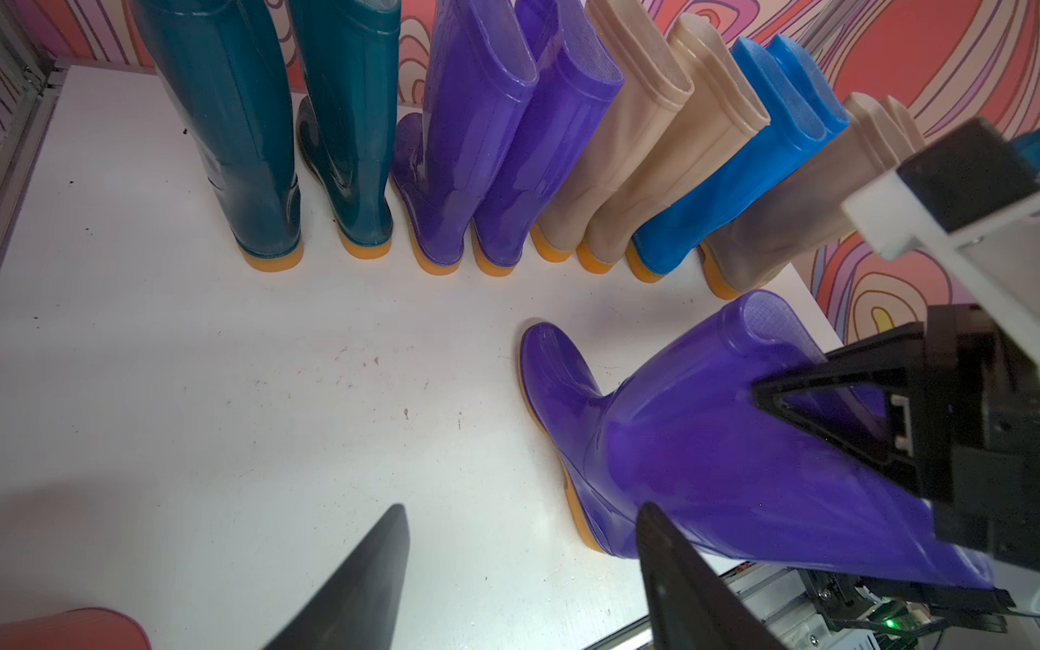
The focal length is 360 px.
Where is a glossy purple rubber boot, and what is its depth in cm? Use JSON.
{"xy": [764, 495], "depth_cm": 22.4}
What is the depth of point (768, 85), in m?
0.377
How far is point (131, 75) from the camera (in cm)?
45.2
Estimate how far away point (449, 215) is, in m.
0.373
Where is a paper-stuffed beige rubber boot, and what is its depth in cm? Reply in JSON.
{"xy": [651, 98], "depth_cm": 32.1}
